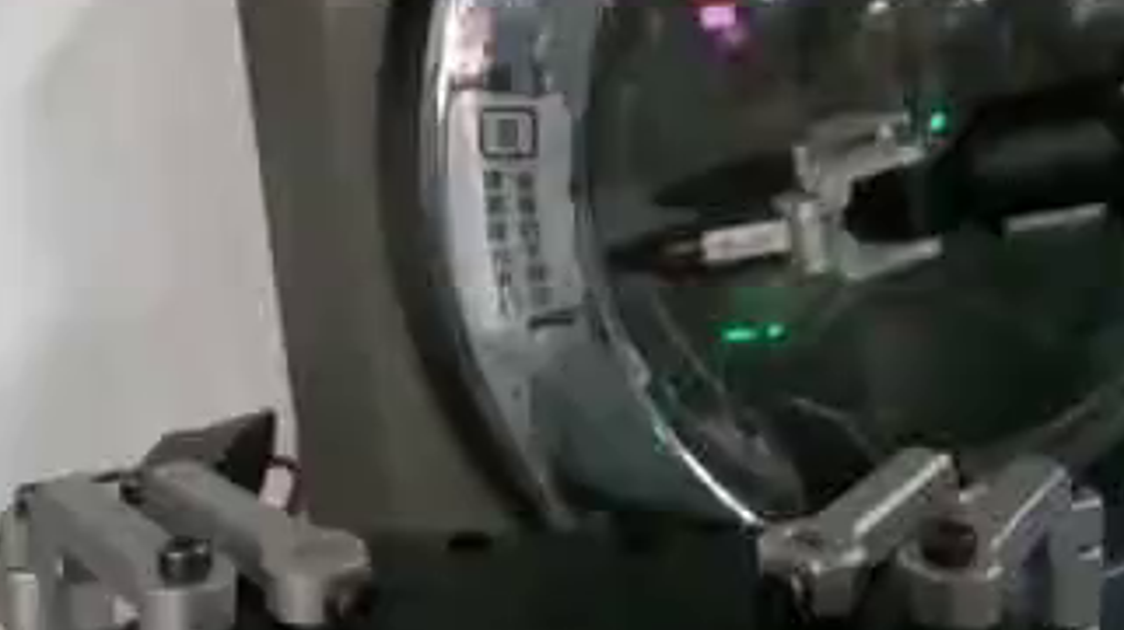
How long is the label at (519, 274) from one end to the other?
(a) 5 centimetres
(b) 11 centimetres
b
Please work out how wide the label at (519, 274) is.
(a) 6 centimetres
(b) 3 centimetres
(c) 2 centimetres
a
